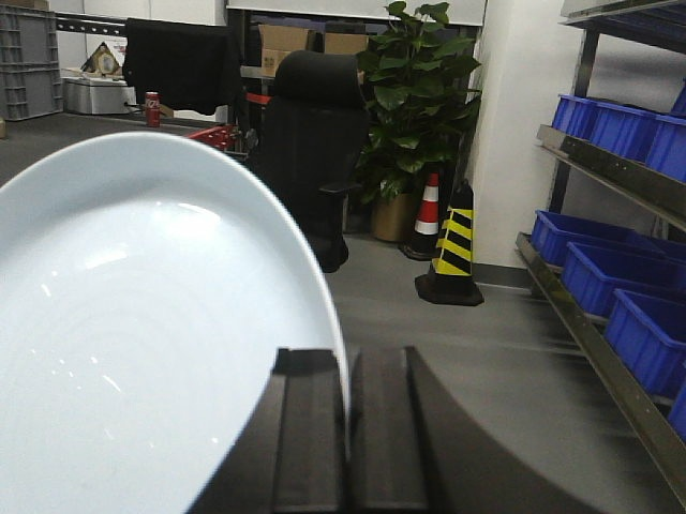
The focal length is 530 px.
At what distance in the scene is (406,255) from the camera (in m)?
3.072

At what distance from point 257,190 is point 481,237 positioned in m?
2.676

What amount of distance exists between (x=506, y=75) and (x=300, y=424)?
263.1 cm

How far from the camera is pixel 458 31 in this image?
10.015 feet

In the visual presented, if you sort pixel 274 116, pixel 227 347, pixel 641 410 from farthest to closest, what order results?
1. pixel 274 116
2. pixel 641 410
3. pixel 227 347

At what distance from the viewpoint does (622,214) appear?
2.484m

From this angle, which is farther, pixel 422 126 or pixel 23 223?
pixel 422 126

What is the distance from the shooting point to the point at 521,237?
8.362ft

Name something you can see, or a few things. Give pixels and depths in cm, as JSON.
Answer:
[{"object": "large white plate", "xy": [139, 320], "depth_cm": 17.4}, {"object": "metal shelf", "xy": [600, 162], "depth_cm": 180.3}]

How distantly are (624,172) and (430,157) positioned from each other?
4.180 ft

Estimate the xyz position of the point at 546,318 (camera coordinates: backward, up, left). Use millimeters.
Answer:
(-2494, -371, -953)

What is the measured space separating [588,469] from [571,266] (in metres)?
0.738

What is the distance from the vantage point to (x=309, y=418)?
8.9 cm

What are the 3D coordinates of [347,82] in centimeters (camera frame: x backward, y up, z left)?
(-201.6, 59.4, -2.2)

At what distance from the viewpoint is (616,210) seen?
8.159 ft

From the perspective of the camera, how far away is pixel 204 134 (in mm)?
2233

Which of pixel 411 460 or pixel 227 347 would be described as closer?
pixel 411 460

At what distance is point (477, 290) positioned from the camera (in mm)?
2645
